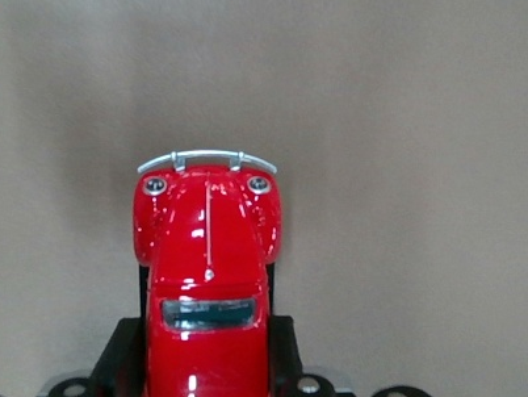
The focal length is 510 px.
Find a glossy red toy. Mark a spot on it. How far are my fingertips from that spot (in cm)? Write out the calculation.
Where the fingertips would meet: pixel (205, 345), depth: about 16.4 cm
Glossy red toy: pixel (205, 218), depth: about 13.8 cm
Ahead = object depth - fingertip depth = 13.8 - 16.4 = -2.6 cm
Right of the fingertips: about 0.2 cm
Down from the fingertips: about -4.4 cm
Distance = sqrt(ahead^2 + right^2 + down^2) = sqrt((-2.6)^2 + 0.2^2 + (-4.4)^2) = 5.1 cm
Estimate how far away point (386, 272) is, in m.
0.188
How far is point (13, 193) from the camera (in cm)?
17.3
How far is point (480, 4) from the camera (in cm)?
17.8
